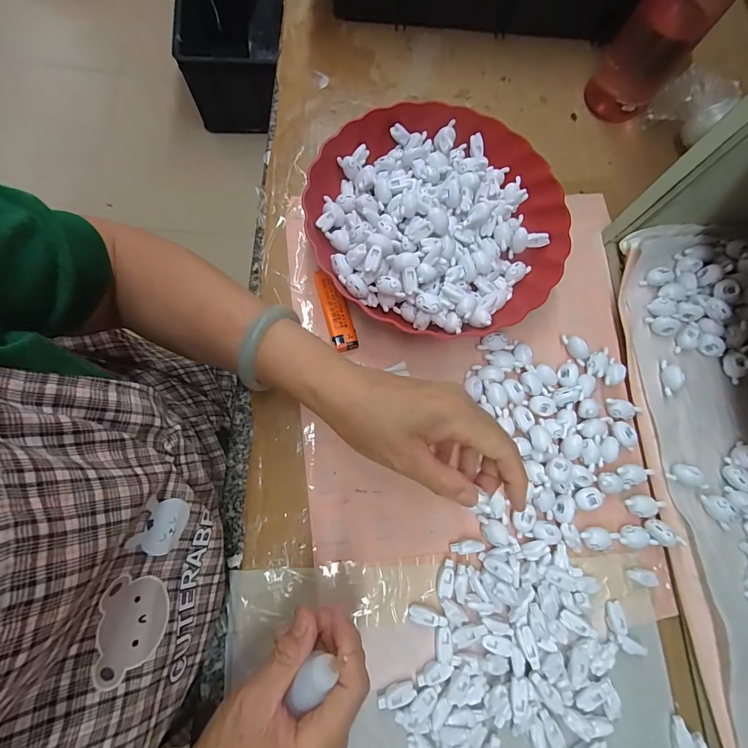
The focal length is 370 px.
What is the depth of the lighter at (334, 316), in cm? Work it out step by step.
Edges: (319, 269), (345, 352)
True size ≈ 8.1 cm
Size in pixels = √((345 - 319)² + (352 - 269)²) = 87 px
Distance from the camera = focal length · true size / size in pixels = 370 · 8.1 / 87 = 34.4 cm
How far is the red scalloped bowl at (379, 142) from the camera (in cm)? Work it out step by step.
Edges: (304, 219), (570, 219)
True size ≈ 25.8 cm
Size in pixels = 570 - 304 = 266 px
Distance from the camera = focal length · true size / size in pixels = 370 · 25.8 / 266 = 35.9 cm
